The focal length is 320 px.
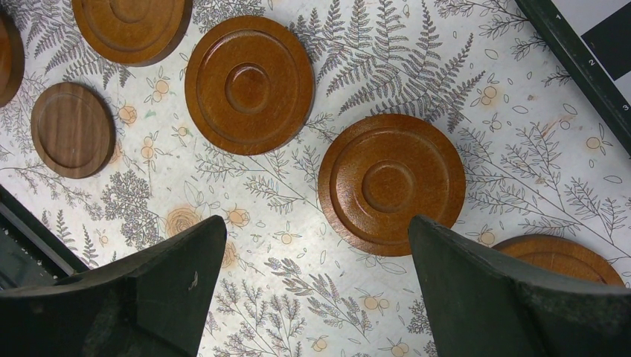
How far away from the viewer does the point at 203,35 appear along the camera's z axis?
25.9cm

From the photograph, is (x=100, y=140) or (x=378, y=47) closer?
(x=378, y=47)

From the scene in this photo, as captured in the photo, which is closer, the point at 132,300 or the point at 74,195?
the point at 132,300

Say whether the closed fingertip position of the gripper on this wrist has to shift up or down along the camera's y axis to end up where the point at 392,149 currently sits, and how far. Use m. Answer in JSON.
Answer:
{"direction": "up", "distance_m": 0.043}

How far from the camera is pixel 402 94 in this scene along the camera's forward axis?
0.805 feet

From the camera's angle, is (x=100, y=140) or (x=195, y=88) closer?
(x=195, y=88)

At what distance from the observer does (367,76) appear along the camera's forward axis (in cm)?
24.9

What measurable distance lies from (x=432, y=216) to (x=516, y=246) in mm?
63

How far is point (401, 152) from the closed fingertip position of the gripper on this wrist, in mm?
118

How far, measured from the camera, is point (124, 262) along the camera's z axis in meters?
0.091

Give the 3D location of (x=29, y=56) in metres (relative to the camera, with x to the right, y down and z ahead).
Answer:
(-0.278, -0.121, 0.307)

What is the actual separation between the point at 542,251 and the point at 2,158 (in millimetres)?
502

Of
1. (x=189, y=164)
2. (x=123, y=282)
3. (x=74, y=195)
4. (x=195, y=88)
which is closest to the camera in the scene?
(x=123, y=282)

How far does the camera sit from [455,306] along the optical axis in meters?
0.099

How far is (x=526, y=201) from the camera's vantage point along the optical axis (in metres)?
0.238

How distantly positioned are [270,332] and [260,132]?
0.181 meters

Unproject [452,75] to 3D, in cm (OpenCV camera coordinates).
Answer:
(9.9, -7.9, 23.7)

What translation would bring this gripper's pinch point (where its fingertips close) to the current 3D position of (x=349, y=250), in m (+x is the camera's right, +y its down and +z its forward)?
(0.026, 0.039, 0.119)

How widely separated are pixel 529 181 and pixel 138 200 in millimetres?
334

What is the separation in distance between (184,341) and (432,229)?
0.094 m

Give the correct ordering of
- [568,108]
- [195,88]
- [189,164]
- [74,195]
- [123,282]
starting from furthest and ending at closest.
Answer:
[74,195] → [189,164] → [195,88] → [568,108] → [123,282]

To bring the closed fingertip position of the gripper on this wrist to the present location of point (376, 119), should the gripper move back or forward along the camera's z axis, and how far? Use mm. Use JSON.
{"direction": "forward", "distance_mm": 91}

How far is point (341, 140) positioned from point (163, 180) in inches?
6.68

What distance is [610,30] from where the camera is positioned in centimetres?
19.8

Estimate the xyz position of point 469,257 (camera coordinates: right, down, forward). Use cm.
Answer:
(4.3, 2.1, 9.1)

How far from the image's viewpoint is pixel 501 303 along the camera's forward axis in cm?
7.4

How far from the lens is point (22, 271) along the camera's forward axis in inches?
13.43
